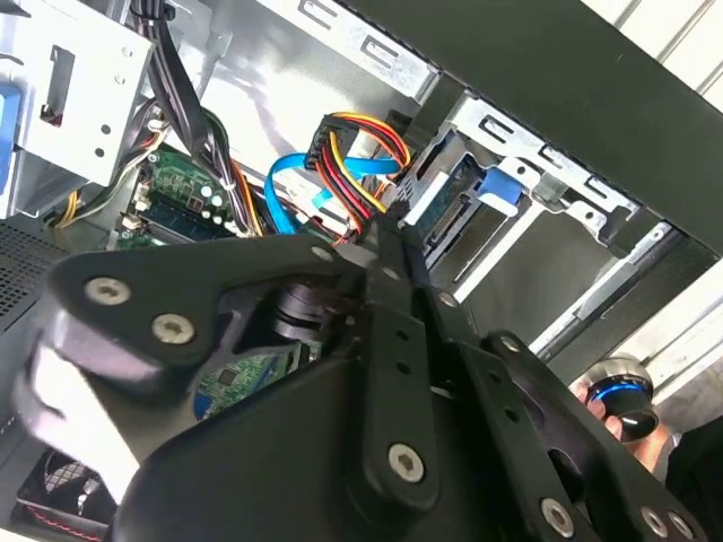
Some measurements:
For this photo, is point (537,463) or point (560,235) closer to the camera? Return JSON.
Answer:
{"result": "point (537,463)"}
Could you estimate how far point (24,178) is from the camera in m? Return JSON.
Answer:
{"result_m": 0.183}
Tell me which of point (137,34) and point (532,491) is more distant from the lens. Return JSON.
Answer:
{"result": "point (137,34)"}
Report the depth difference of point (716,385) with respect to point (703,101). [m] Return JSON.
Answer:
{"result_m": 0.547}
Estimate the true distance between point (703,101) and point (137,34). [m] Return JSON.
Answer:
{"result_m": 0.185}
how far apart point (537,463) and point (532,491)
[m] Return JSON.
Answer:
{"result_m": 0.008}
